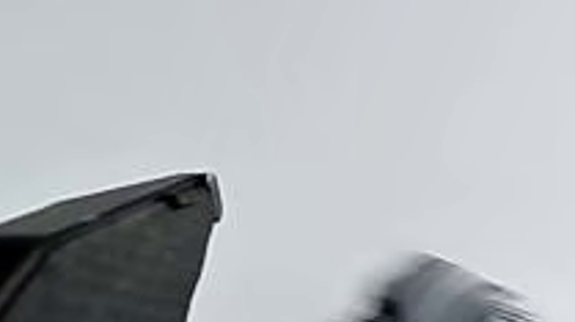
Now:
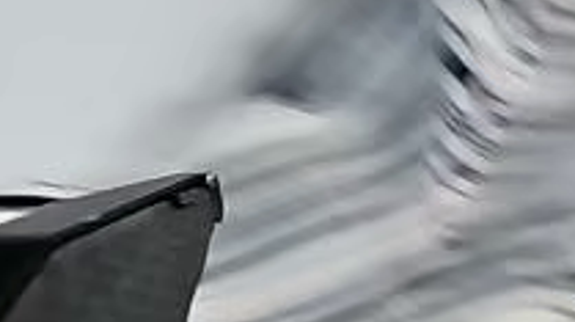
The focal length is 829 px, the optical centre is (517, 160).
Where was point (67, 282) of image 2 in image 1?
on the gripper
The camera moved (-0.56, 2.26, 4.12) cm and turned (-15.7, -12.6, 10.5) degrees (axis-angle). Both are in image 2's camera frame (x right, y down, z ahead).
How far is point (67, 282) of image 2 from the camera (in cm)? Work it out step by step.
In image 1: it moves with the camera, so can't triangulate
Depth by eye ≈ 7.0 cm
